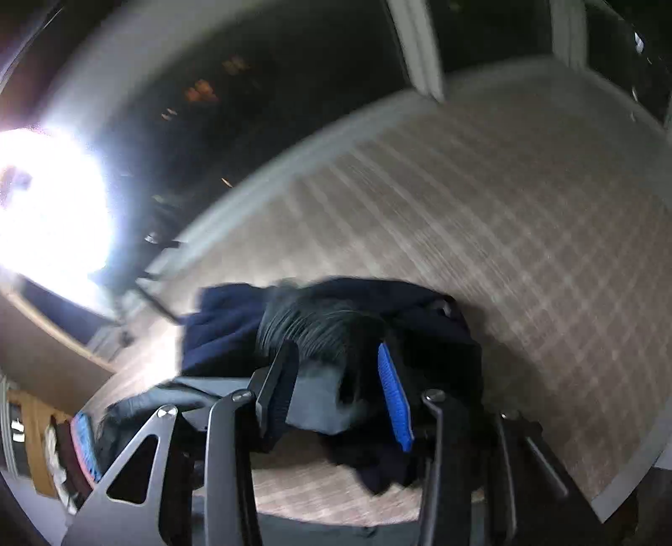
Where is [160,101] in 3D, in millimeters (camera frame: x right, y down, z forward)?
(-252, -254, 236)

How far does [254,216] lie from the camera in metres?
0.41

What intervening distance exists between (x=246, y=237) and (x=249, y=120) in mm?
192

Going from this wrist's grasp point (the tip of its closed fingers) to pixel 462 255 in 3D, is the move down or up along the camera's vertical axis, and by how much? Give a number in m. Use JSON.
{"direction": "up", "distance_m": 0.064}

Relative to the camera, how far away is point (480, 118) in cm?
34.3

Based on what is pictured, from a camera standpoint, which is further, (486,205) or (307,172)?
(307,172)

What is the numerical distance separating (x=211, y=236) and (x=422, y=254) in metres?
0.36

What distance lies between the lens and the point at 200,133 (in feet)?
1.02

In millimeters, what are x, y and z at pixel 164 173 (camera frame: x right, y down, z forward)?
(-280, -173, 326)

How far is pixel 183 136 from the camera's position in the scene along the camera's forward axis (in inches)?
11.79

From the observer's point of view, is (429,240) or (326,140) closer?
(429,240)

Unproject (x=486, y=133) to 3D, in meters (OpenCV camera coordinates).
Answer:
(0.248, -0.242, 0.324)

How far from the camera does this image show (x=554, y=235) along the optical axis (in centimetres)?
22.6

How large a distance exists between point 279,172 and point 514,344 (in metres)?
0.43

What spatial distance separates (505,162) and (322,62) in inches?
12.38

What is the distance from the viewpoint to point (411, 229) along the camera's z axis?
299mm

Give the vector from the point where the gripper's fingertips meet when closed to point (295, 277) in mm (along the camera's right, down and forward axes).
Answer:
(-54, -39, 198)

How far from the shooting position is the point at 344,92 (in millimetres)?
350

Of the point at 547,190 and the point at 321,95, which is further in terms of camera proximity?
the point at 321,95

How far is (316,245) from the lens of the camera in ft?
1.11

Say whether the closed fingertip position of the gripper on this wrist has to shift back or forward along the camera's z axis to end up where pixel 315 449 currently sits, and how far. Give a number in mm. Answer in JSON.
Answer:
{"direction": "forward", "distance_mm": 96}

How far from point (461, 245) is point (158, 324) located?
0.51m

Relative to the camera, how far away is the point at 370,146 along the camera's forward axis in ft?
1.28

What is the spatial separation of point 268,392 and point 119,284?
563 millimetres

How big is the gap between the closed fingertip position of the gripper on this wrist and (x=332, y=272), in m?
0.19
